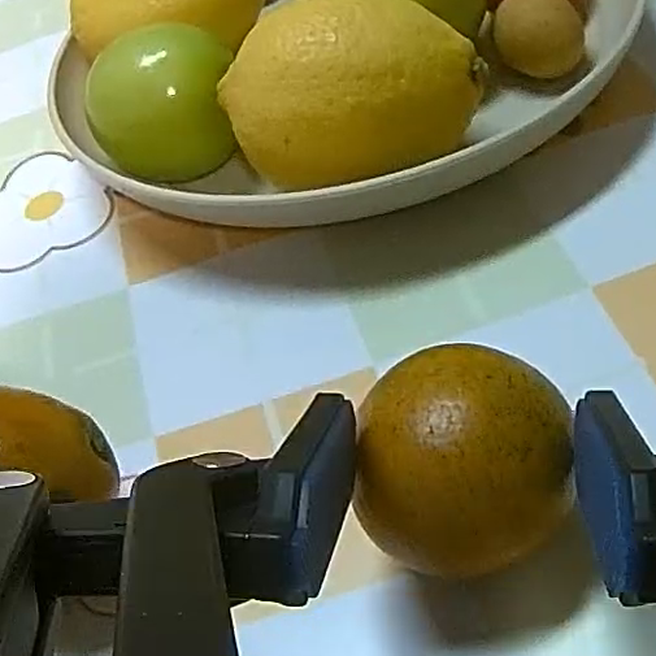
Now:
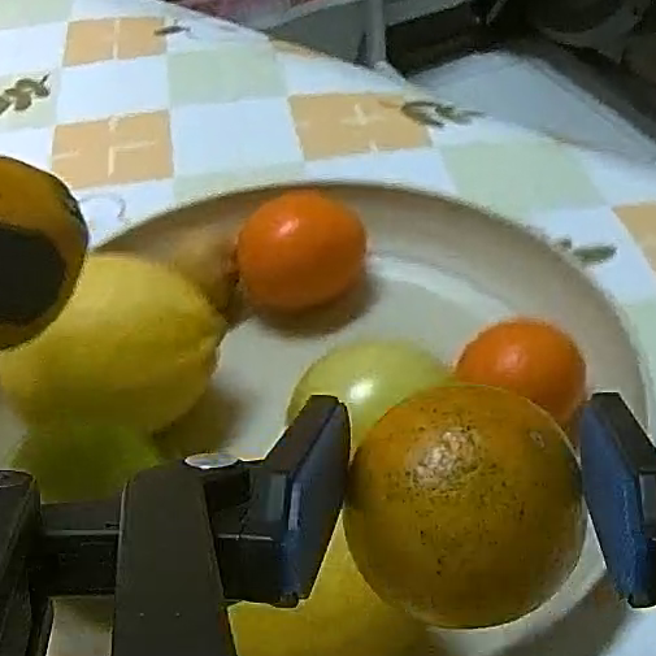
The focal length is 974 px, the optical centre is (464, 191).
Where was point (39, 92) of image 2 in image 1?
out of view
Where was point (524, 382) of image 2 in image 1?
out of view
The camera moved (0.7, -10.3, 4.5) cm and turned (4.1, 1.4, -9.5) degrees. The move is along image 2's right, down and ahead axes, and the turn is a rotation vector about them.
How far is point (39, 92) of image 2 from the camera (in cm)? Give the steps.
In image 1: out of view, so can't triangulate
Depth: about 44.2 cm
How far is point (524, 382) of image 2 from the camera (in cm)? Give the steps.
In image 1: out of view, so can't triangulate
Depth: about 25.9 cm
